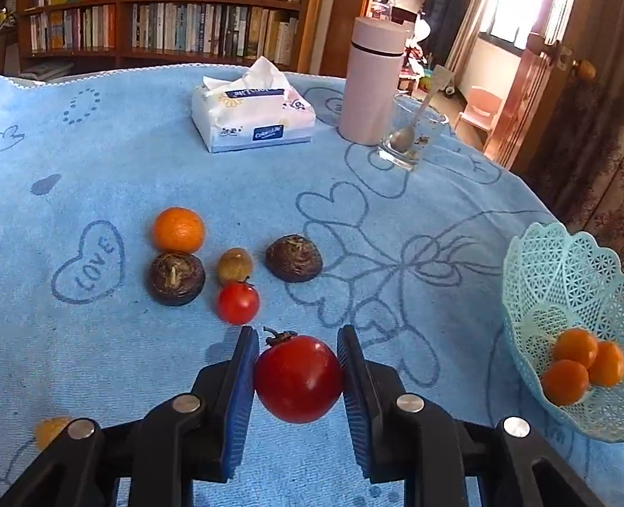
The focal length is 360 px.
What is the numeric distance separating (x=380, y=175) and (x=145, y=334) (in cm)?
28.9

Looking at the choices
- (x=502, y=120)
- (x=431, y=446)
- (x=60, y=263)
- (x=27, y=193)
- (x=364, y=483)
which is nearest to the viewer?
(x=431, y=446)

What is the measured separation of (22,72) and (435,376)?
90.01 inches

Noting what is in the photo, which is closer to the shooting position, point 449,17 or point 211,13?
point 211,13

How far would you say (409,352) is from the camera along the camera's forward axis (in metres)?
0.235

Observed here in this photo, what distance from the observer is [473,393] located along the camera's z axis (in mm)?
220

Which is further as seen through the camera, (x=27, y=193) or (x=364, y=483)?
(x=27, y=193)

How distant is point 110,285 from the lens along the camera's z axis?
0.726 ft

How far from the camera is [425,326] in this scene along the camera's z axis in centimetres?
25.3

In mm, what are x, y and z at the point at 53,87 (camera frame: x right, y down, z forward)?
(-369, -237, 368)

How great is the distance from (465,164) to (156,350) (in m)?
0.436

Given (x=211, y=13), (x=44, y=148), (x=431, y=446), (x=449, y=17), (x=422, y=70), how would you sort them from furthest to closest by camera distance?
(x=449, y=17) → (x=422, y=70) → (x=211, y=13) → (x=44, y=148) → (x=431, y=446)

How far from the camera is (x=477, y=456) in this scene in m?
0.066

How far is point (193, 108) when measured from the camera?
38.5 cm

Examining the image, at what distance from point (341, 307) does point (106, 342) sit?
0.534 ft

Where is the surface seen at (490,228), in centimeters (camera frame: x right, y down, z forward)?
(19.8, -2.7, 35.9)

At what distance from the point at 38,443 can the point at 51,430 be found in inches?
0.51

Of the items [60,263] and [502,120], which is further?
[502,120]

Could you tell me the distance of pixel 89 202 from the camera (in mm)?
265

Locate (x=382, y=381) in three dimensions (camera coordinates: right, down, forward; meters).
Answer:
(0.019, 0.034, 0.090)

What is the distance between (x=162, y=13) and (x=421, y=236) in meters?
1.437

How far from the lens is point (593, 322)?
0.888 ft

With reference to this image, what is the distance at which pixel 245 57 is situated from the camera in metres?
1.209
